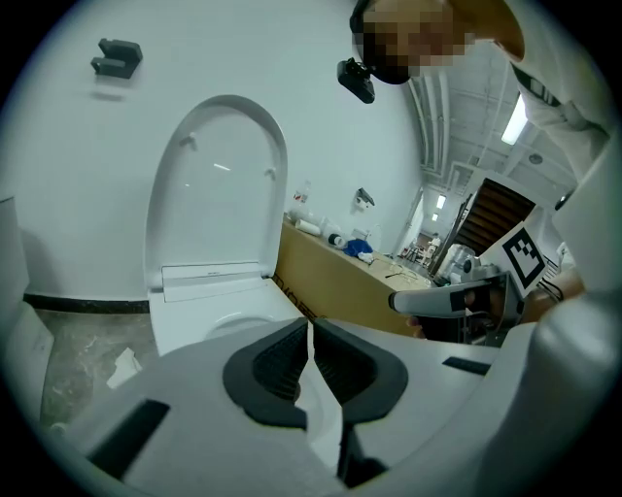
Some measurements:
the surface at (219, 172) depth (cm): 33.1
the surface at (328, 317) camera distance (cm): 39.6
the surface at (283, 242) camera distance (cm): 54.2
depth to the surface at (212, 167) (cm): 31.3
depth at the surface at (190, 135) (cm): 23.9
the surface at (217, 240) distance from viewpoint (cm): 38.1
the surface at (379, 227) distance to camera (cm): 121.6
